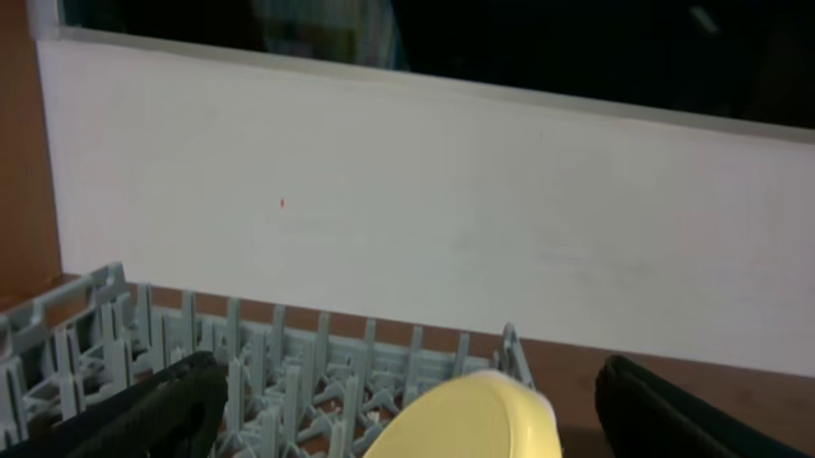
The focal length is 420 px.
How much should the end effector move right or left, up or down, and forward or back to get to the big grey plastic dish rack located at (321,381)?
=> left 4.1 in / down 11.6 in / forward 11.1 in
